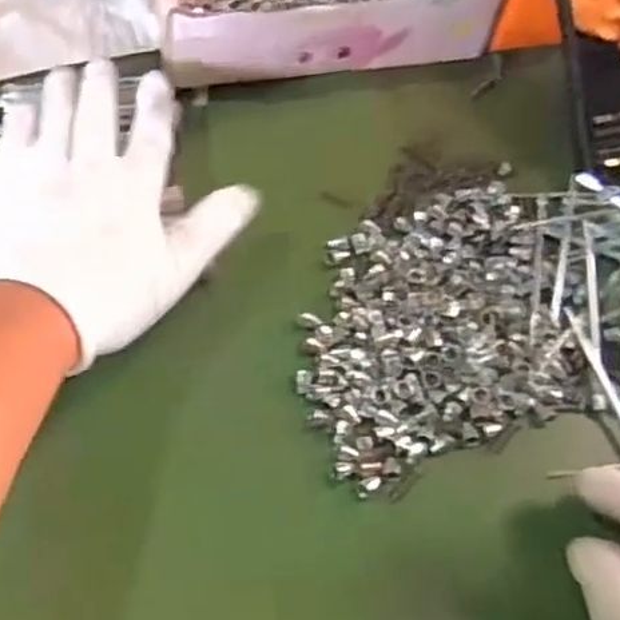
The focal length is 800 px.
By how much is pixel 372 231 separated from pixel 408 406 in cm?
9.1

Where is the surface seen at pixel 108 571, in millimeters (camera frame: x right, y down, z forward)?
(-83, 107, 319)

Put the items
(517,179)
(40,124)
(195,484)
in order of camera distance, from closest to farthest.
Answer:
(195,484), (40,124), (517,179)

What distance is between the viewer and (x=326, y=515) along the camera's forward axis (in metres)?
0.342

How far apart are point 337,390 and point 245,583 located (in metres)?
0.092

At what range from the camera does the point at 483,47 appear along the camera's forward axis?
46.3 centimetres

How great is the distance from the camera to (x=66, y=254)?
0.332m

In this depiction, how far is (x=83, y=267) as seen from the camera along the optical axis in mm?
329

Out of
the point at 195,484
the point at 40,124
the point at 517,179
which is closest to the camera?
the point at 195,484

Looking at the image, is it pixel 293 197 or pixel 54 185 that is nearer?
pixel 54 185

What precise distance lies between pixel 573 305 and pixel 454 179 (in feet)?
0.275

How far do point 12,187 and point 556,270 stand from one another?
0.842 ft

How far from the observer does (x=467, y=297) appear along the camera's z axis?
388 mm

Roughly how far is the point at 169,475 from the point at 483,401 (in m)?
0.140

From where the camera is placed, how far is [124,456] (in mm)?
333

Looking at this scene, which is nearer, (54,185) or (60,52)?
(54,185)

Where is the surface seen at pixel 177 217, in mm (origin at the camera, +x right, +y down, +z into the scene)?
(-61, -42, 359)

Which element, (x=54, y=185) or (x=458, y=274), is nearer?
(x=54, y=185)

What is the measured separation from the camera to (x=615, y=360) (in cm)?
38.2

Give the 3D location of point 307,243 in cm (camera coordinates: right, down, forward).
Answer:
(-0.3, -3.3, 40.4)

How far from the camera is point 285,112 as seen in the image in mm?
444

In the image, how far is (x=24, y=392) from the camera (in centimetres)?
27.9

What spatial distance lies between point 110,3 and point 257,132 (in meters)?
0.130
